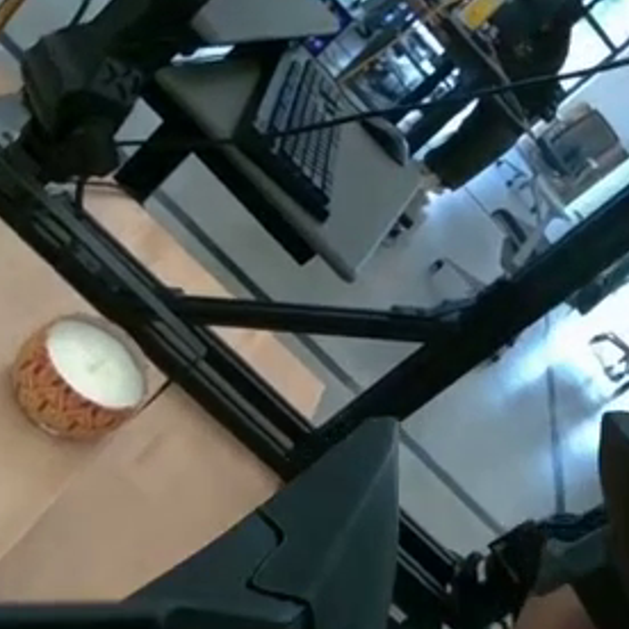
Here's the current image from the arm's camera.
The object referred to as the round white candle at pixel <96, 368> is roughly 5.6 cm long.
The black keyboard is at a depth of 107.9 cm.
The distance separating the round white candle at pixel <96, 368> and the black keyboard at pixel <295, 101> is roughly 78.2 cm.
